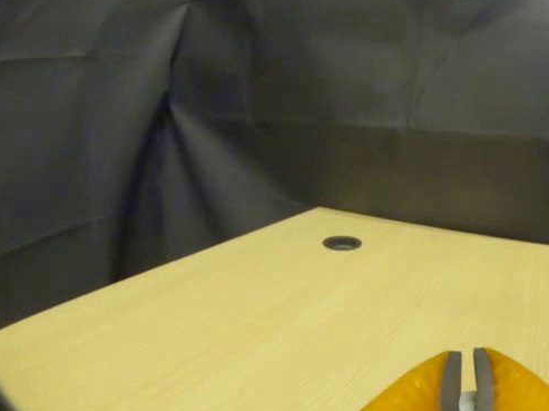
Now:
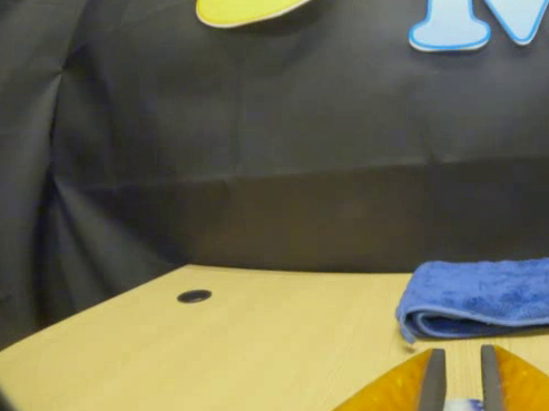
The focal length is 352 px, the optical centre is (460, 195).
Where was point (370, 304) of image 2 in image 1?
[538, 272]
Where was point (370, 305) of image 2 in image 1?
[538, 273]
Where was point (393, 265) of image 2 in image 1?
[547, 237]
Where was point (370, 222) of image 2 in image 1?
[539, 193]
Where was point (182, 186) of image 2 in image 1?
[336, 129]
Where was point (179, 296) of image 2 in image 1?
[325, 241]
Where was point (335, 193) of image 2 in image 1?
[511, 160]
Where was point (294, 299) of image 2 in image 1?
[455, 257]
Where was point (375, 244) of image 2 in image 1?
[538, 215]
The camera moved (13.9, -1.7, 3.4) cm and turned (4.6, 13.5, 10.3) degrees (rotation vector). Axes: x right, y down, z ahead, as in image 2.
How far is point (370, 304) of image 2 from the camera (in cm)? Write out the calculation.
In image 1: (538, 272)
Lens distortion: too large to triangulate
Estimated depth ≈ 44.9 cm
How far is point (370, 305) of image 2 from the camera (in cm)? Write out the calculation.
In image 1: (538, 273)
Lens distortion: too large to triangulate
Estimated depth ≈ 44.5 cm
